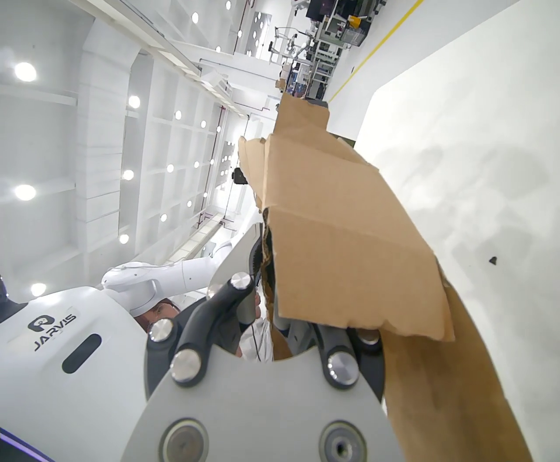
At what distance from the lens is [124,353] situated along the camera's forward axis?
0.338m

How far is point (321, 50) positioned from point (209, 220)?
17.593ft

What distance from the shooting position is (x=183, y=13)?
386.9 centimetres

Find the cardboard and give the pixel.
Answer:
(341, 244)

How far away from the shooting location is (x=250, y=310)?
0.082 m

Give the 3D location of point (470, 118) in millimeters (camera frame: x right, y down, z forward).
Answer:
(244, -127, 239)

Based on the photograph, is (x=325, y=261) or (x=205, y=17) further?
(x=205, y=17)

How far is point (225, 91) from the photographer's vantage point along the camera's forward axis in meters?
5.259

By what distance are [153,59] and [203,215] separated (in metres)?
4.255

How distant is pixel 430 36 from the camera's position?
1.189 metres

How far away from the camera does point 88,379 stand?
27.8 centimetres

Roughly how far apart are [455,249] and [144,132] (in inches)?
201.66

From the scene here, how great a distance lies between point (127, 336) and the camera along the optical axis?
1.187 feet

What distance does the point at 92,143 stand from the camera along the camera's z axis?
3384mm

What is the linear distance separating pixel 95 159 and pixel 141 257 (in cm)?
238.2

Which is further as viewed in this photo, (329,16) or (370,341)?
(329,16)

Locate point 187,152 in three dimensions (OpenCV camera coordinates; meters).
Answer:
(-2.395, -1.820, 5.558)

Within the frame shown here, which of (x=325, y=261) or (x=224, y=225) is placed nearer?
(x=325, y=261)
